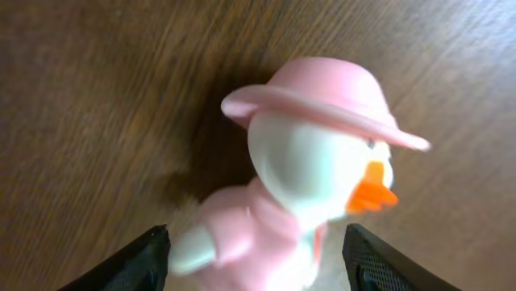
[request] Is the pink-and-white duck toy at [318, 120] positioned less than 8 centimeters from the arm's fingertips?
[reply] Yes.
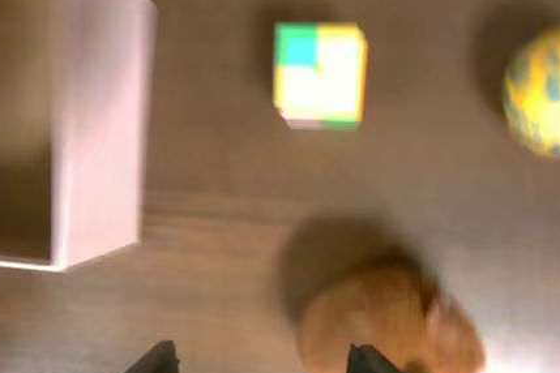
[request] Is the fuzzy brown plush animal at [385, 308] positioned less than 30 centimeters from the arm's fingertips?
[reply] Yes.
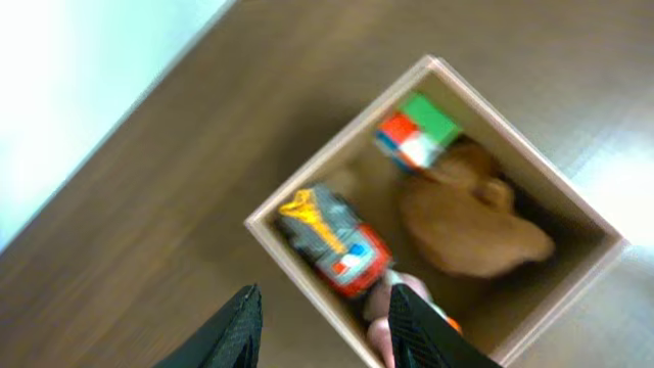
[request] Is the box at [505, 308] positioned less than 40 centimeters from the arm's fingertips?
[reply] Yes.
